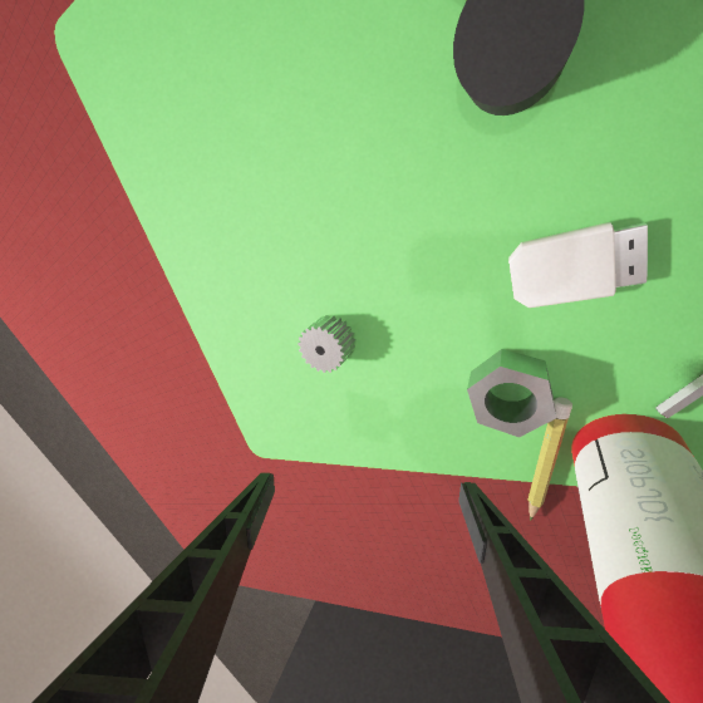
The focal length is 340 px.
Prompt: What is the depth value of the pencil near <549, 455>?
A) 3.3 inches
B) 2.2 inches
C) 5.0 inches
D) 7.7 inches
Response: D

Prompt: In this picture, how far from the camera is the bottle near <647, 545>?
A) 3.1 inches
B) 7.3 inches
C) 2.0 inches
D) 4.7 inches
Response: D

Prompt: which of the gear near <330, 339> and the plug near <579, 264> does the camera see from farther away
A) the gear
B) the plug
Response: A

Prompt: how far apart the cap near <514, 50> and the nut near <507, 411>
A) 11.6 inches
B) 6.2 inches
Response: B

Prompt: What distance is there between the gear near <330, 339> and the plug near <579, 264>?
A) 5.1 inches
B) 10.8 inches
C) 1.1 inches
D) 2.4 inches
Response: A

Prompt: As seen in the photo, which lies farther from the camera: the cap near <514, 50> or the nut near <507, 411>?
A) the cap
B) the nut
Response: B

Prompt: Along the viewing direction, how far away is the spot at <421, 298>?
A) 15.0 inches
B) 21.1 inches
C) 7.5 inches
D) 10.6 inches
Response: C

